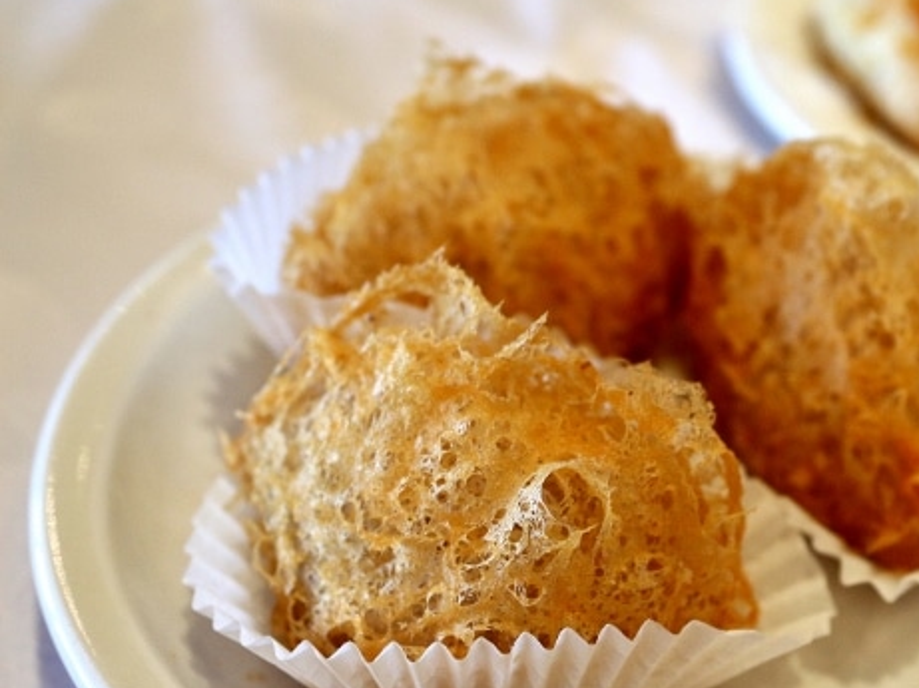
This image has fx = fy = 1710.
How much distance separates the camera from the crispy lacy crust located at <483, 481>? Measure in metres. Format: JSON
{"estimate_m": 0.192}
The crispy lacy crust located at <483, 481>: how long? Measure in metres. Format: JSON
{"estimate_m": 0.060}
